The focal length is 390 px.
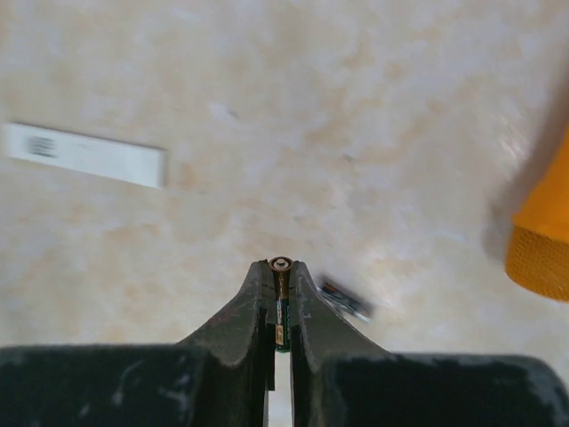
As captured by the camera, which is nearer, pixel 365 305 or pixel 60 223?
pixel 365 305

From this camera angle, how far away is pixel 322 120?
0.242 meters

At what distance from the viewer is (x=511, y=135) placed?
0.209 metres

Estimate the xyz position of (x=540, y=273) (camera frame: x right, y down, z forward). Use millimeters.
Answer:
(125, 29, 183)

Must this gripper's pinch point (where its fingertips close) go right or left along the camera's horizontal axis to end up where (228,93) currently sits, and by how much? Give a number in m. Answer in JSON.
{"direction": "left", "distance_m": 0.037}

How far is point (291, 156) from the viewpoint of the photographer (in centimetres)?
25.2

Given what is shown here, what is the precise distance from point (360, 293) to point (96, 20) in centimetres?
27.1

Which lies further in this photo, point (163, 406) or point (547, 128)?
point (547, 128)

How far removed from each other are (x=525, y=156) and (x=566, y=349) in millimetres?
116

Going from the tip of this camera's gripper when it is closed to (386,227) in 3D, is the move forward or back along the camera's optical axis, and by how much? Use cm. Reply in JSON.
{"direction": "forward", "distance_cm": 9.2}

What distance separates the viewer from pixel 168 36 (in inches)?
10.45

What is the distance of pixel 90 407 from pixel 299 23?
246 millimetres

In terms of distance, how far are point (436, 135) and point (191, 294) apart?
8.15 inches

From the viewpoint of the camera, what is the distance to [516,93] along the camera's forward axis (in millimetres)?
205

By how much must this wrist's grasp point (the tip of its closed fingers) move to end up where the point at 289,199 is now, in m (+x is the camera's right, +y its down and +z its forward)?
(0.004, -0.031, 0.109)

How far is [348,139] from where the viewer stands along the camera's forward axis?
9.39 inches

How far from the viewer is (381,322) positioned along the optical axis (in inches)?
9.93

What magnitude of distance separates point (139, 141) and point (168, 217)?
60 millimetres

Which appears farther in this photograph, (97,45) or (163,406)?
(97,45)

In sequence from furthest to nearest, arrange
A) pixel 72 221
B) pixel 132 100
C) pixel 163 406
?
pixel 72 221
pixel 132 100
pixel 163 406

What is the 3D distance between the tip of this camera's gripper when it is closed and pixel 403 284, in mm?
124

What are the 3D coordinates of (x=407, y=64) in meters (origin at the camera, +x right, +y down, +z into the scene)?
(0.071, -0.086, 0.220)

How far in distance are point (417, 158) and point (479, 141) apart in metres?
0.035

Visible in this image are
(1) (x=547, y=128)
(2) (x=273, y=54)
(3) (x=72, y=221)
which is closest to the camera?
(1) (x=547, y=128)

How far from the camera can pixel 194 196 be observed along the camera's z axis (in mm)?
281

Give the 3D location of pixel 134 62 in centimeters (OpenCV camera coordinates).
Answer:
(-10.8, -10.8, 27.7)

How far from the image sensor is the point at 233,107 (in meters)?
0.259
